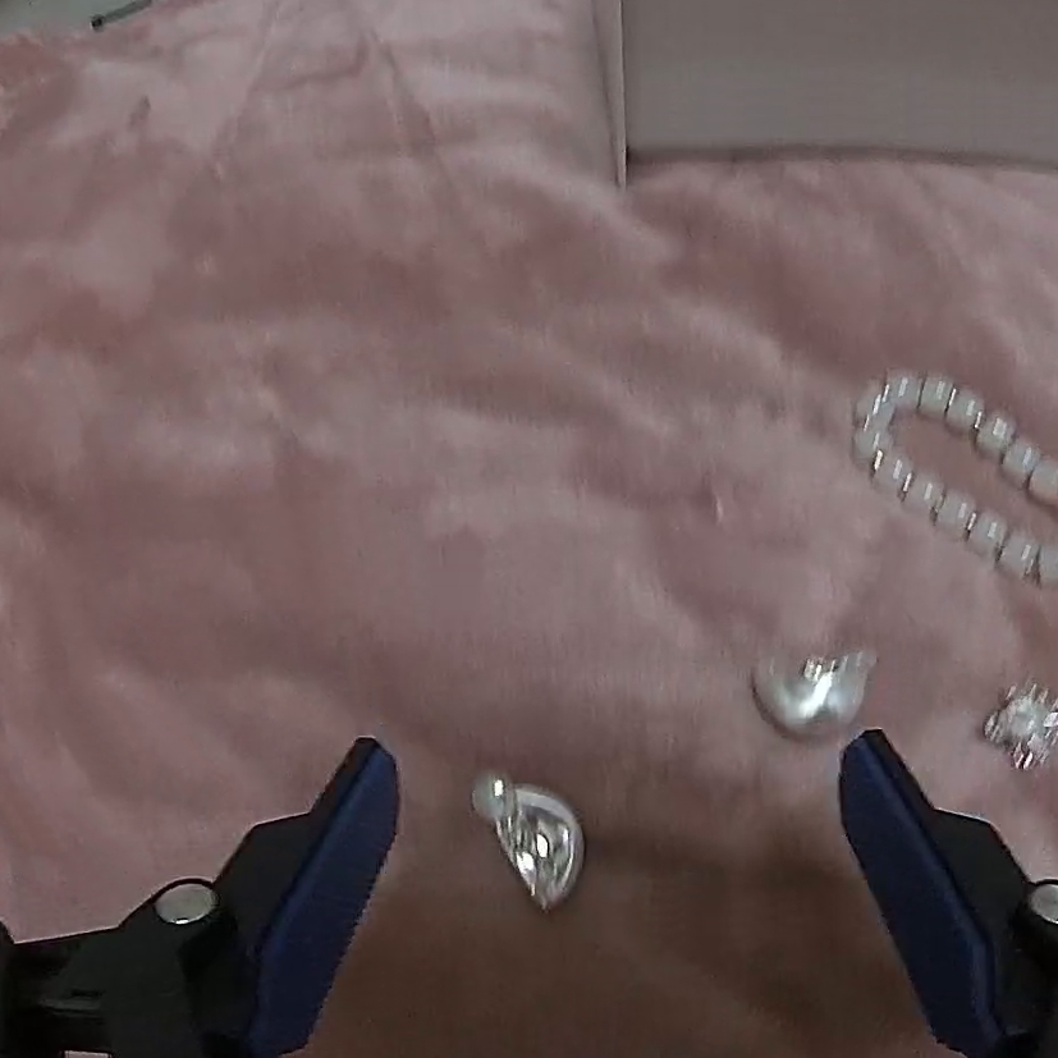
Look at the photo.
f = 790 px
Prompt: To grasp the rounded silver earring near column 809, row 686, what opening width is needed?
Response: About 18 millimetres

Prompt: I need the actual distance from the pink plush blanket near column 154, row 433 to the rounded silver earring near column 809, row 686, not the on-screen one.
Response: About 190 millimetres

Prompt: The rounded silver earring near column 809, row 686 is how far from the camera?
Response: About 170 millimetres

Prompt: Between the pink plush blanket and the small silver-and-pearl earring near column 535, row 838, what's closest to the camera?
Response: The small silver-and-pearl earring

